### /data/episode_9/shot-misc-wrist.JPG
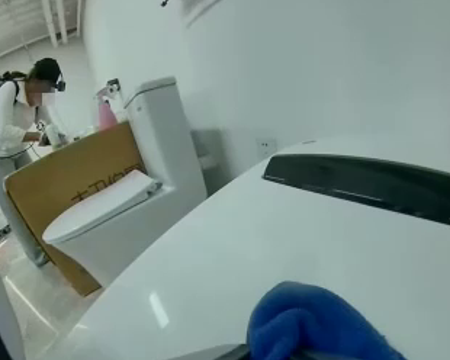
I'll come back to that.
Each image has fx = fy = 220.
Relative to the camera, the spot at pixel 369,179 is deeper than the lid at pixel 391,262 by 7.1 cm.
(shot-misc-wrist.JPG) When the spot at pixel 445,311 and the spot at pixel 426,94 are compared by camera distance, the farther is the spot at pixel 426,94.
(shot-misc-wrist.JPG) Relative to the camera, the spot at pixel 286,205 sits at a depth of 22.3 cm.
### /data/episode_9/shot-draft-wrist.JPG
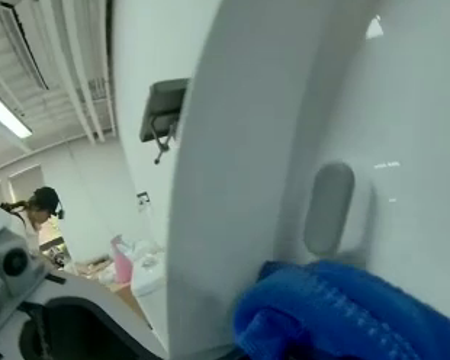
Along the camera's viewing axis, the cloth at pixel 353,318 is 5.2 cm out.
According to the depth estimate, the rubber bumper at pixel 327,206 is 9.0 cm from the camera.
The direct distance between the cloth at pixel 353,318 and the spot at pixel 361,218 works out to 4.3 cm.
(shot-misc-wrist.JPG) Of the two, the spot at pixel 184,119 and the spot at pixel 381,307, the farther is the spot at pixel 184,119.
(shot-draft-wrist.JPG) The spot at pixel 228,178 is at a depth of 10.4 cm.
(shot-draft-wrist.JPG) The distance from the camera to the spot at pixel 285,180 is 11.0 cm.
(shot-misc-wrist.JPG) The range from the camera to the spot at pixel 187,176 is 78.9 cm.
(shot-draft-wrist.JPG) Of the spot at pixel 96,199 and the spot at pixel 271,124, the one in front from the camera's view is the spot at pixel 271,124.
